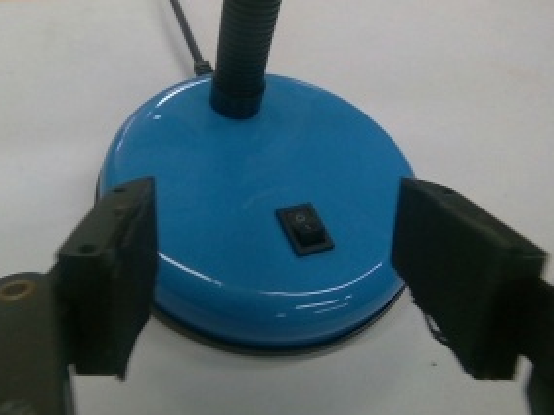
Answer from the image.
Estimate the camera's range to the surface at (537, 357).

around 7.1 centimeters

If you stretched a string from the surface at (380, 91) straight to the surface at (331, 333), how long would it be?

around 16.8 centimeters

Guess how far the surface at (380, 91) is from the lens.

around 26.6 centimeters

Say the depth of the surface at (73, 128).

around 20.1 centimeters

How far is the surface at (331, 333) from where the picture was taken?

around 15.2 centimeters

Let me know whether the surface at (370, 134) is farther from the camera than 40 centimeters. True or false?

false

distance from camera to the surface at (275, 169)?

around 17.5 centimeters

